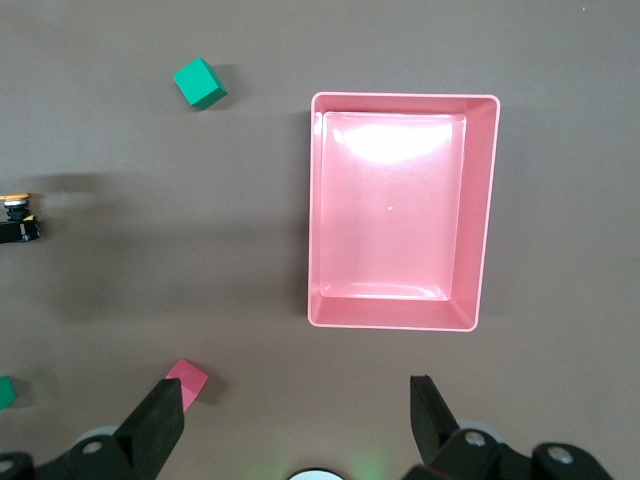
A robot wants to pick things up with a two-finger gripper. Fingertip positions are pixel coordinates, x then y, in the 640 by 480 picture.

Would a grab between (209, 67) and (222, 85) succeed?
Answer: No

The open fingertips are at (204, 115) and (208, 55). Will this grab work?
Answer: Yes

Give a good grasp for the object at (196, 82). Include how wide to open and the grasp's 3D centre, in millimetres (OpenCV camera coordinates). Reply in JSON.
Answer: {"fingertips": [[189, 59], [216, 111]], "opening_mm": 83, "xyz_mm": [-179, -234, 577]}

